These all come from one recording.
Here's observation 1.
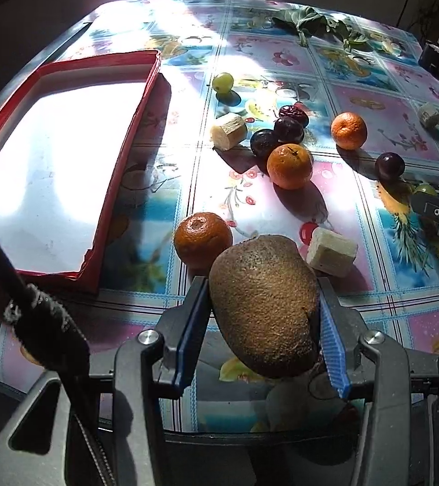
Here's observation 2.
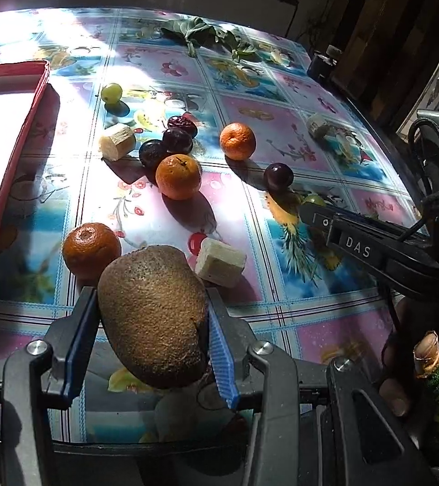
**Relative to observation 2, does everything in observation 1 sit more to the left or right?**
Right.

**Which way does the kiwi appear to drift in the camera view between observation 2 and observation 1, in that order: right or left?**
Right.

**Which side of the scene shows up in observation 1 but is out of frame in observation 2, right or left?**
Left.

